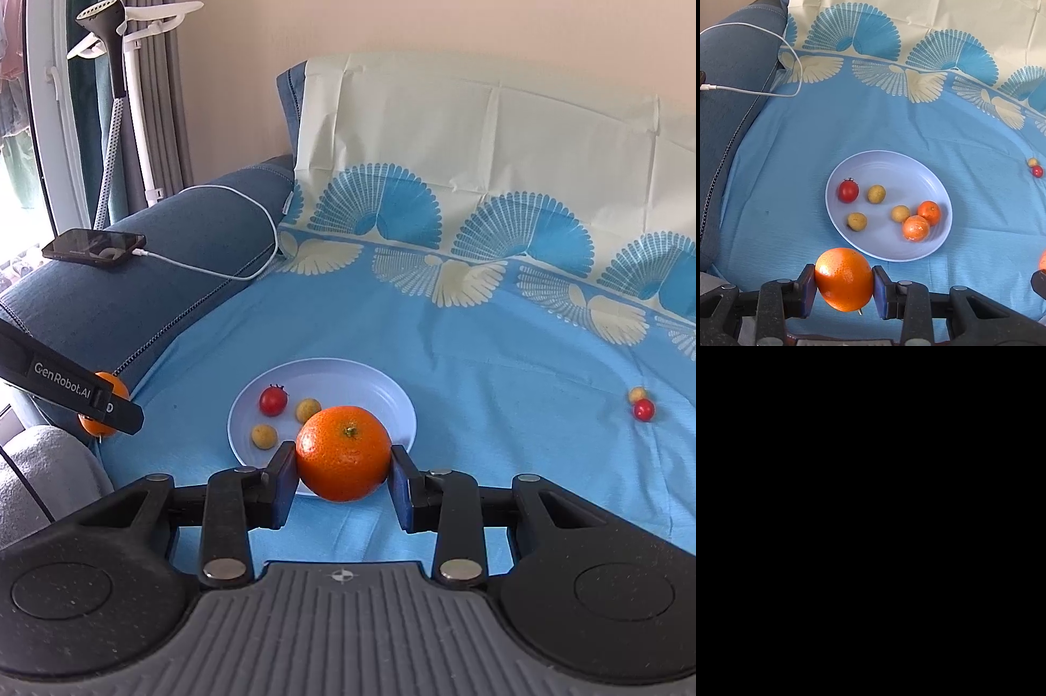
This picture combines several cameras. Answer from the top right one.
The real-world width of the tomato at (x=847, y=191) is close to 3.1 centimetres.
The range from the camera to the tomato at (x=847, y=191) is 36.1 centimetres.
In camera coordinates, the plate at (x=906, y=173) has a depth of 41.0 centimetres.
